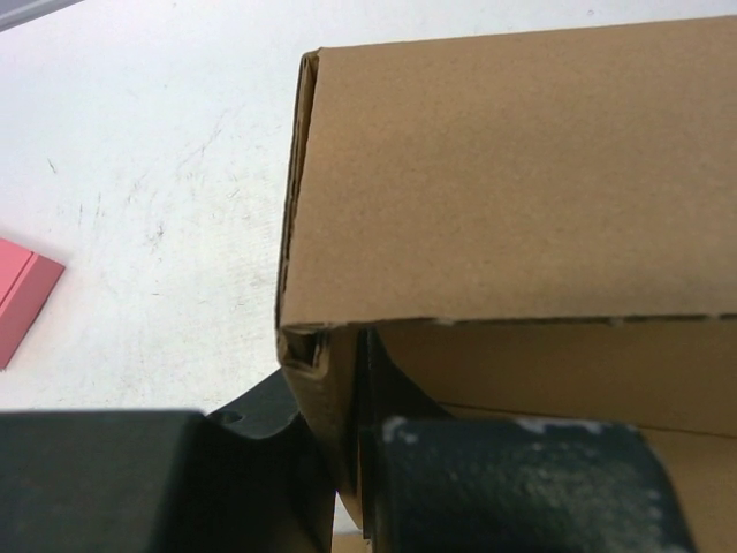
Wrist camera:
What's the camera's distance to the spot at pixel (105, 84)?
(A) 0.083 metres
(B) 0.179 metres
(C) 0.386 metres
C
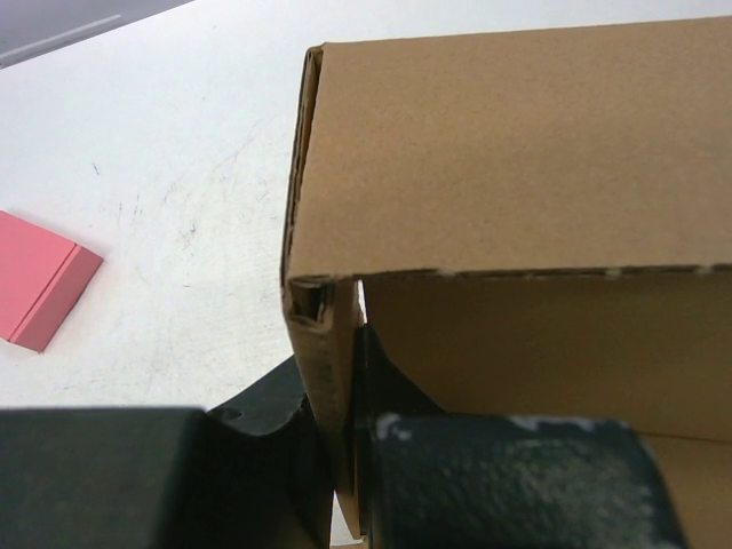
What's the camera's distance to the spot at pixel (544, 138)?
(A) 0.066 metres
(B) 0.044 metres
A
